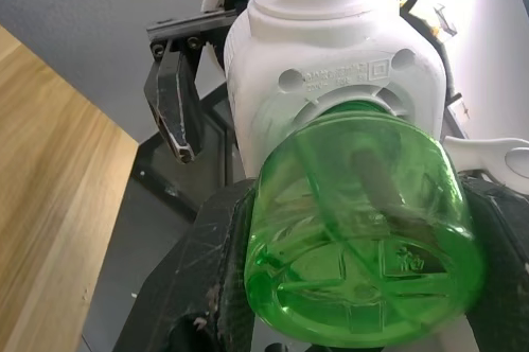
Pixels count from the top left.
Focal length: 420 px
> Is the translucent green liquid bottle wider than 7.3 centimeters across? Reply YES or NO.
NO
> Move the translucent green liquid bottle, not the camera: which way, horizontally, gets it centred in the image?
left
